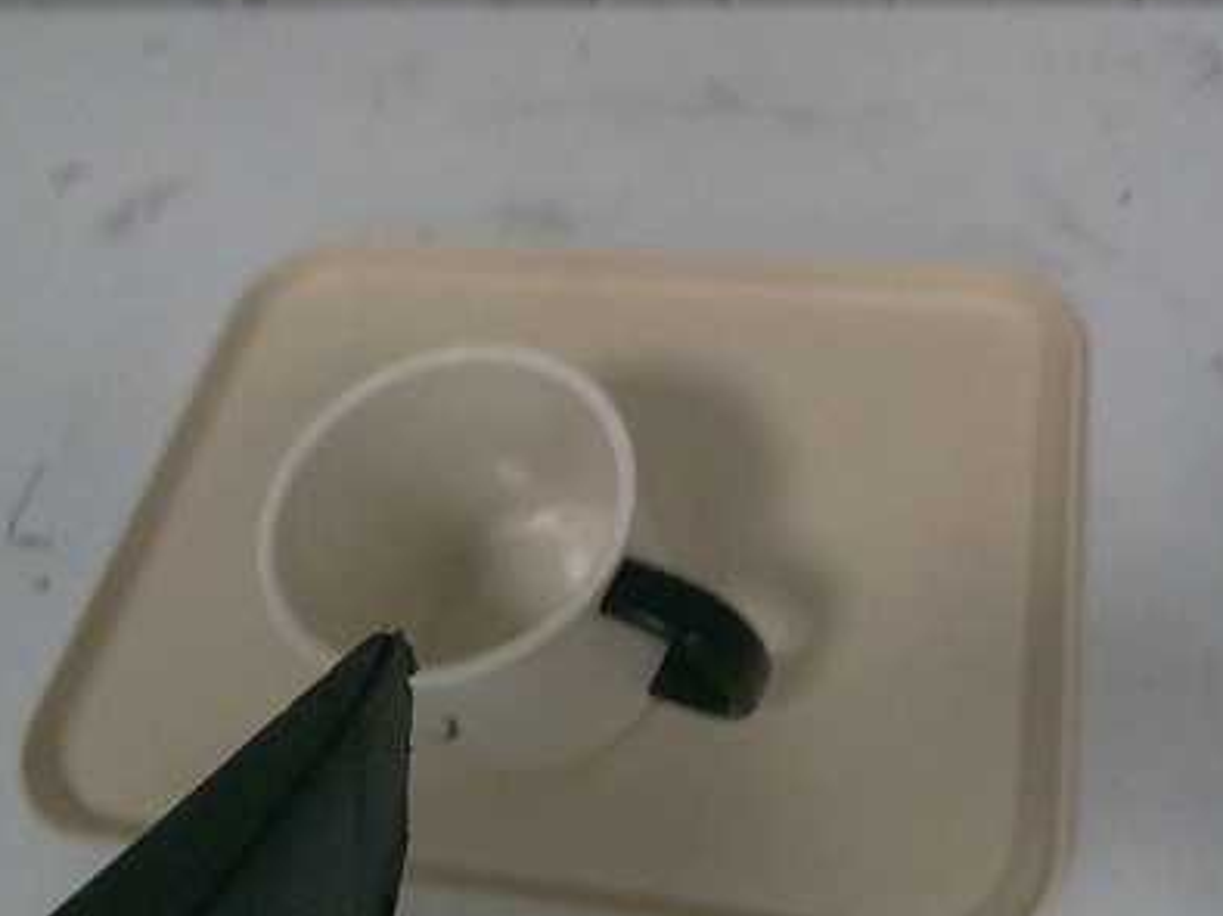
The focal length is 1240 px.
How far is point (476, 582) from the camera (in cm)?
37.4
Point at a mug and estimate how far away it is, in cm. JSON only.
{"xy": [448, 510], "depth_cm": 36.8}
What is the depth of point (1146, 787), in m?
0.333
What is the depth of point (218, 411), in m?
0.443
